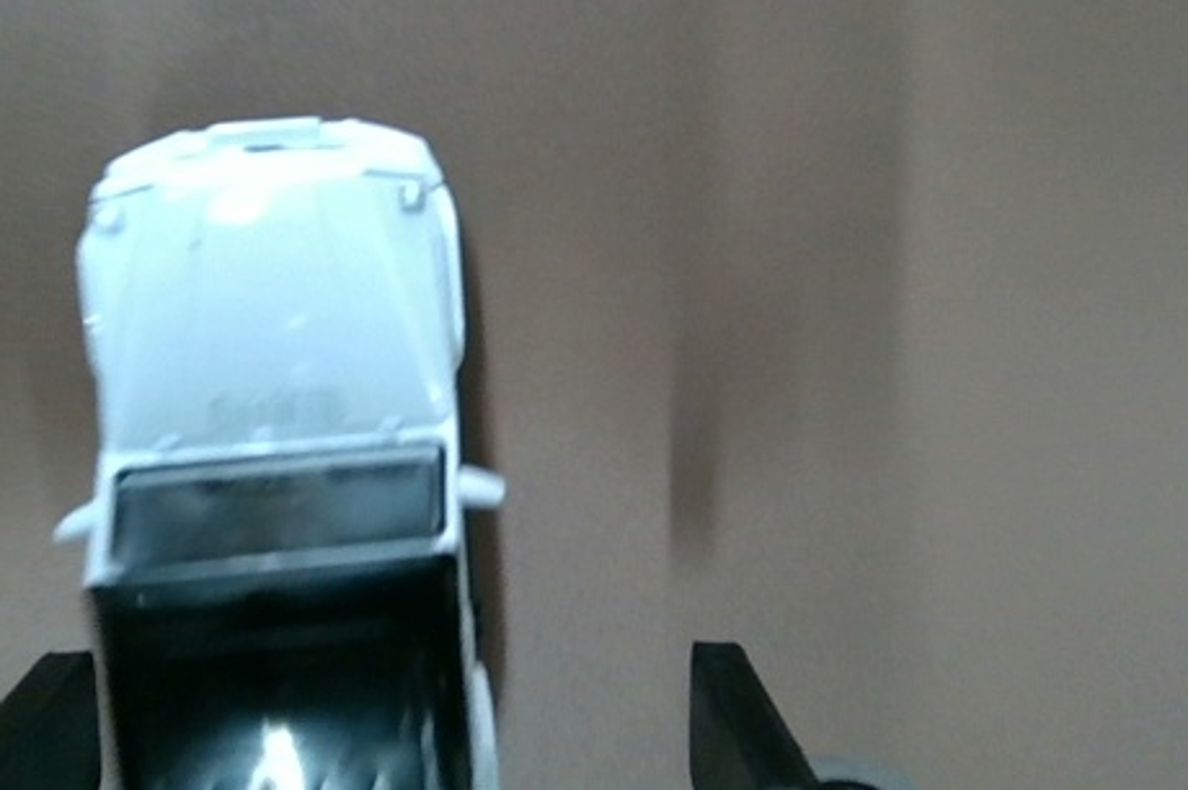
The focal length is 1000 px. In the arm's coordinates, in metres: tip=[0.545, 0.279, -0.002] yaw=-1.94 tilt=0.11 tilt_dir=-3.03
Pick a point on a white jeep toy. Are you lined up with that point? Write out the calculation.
White jeep toy: at (275, 329)
Going straight down, the gripper lands at: (399, 668)
Offset right in the picture ≈ -0.014 m
Offset up in the picture ≈ 0.062 m
Picture right, in the arm's axes = (cos(yaw), sin(yaw)) = (cos(-1.94), sin(-1.94)) = (-0.361, -0.933)
Picture up, in the arm's axes = (-sin(yaw), cos(yaw)) = (0.933, -0.361)
Move = offset right × picture right + offset up × picture up = -0.014 × (-0.361, -0.933) + 0.062 × (0.933, -0.361) = (0.063, -0.009) m
New position = tip + move = (0.545, 0.279) + (0.063, -0.009) = (0.608, 0.270) m
Distance to move = √(0.063² + (-0.009)²) = 0.064 m
Lined up (within 0.02 m)? 0.064 ≥ 0.02, so no
